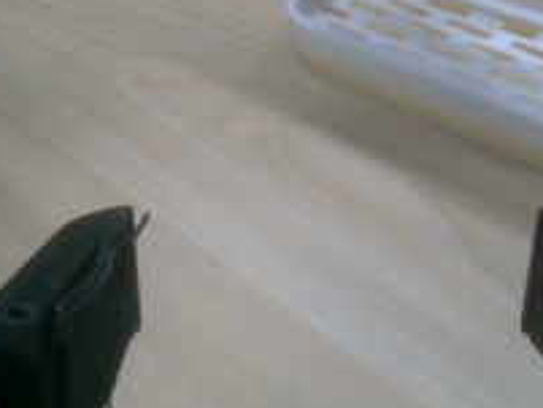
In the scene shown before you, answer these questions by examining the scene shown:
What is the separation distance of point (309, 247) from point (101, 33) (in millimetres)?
189

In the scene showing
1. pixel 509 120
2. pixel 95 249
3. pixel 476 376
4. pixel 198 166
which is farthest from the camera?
pixel 198 166

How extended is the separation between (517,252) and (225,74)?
6.32 inches

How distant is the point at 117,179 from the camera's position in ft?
0.87

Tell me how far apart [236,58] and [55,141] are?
0.10m

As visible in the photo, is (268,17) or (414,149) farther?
(268,17)

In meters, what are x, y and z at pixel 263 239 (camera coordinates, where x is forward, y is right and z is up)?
(0.232, -0.003, -0.014)

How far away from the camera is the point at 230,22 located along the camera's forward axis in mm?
314

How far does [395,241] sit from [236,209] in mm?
66

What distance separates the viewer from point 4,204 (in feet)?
0.89

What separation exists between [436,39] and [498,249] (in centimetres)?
10.3

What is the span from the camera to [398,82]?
9.67 inches

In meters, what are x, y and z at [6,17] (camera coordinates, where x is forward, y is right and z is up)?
(0.360, -0.162, 0.114)

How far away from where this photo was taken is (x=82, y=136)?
286 mm

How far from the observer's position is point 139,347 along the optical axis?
21.7 centimetres

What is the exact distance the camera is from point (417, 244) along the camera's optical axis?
21.8cm

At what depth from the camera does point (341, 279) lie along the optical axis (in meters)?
0.22

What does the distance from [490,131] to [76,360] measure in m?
0.20

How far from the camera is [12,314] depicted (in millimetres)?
67

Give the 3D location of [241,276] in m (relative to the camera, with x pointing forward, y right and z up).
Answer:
(0.225, -0.011, -0.028)

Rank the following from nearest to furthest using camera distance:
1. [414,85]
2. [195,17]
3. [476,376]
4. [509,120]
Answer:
1. [476,376]
2. [509,120]
3. [414,85]
4. [195,17]

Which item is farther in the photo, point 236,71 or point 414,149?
point 236,71

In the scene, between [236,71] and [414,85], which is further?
[236,71]
